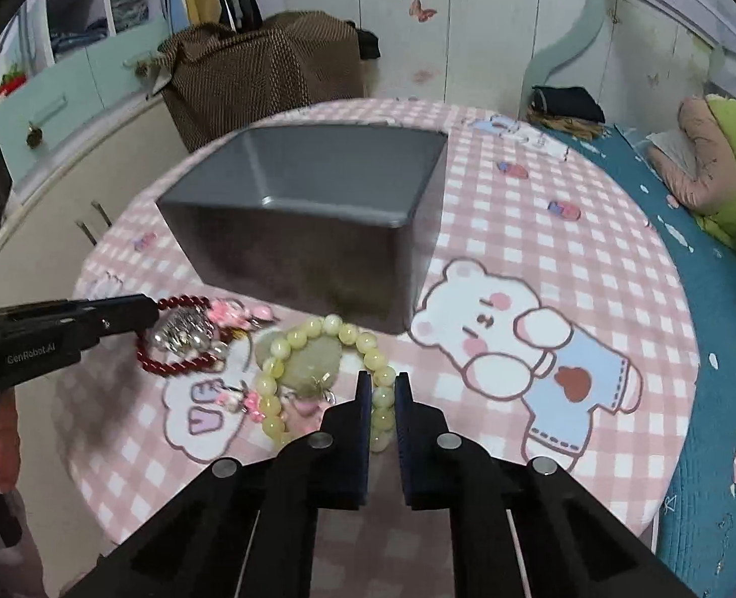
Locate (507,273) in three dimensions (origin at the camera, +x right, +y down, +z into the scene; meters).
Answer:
(0.083, -0.016, 0.171)

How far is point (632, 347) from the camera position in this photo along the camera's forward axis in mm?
129

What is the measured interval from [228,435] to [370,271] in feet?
0.328

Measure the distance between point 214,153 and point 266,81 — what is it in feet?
2.215

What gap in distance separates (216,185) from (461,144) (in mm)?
236

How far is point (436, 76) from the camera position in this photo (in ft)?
3.774

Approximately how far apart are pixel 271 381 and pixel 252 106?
0.842m

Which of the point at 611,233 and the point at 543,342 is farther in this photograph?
the point at 611,233

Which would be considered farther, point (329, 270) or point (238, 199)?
point (238, 199)

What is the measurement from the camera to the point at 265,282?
0.516 feet

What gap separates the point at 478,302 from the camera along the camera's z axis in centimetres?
16.1

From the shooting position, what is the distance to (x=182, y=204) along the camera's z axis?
12.9 centimetres

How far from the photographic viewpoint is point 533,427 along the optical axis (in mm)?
115

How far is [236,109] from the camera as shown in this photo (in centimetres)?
71.3

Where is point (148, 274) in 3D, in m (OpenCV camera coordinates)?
(-0.175, -0.020, 0.201)

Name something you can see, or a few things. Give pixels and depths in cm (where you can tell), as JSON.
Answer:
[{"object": "grey box", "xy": [304, 218], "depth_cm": 11.1}, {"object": "round table", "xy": [554, 218], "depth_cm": 20.1}, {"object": "yellow-green bead bracelet", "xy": [379, 404]}, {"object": "beaded bracelet", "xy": [178, 367]}]

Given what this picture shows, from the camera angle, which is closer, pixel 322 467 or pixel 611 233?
pixel 322 467

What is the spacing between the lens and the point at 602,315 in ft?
0.477
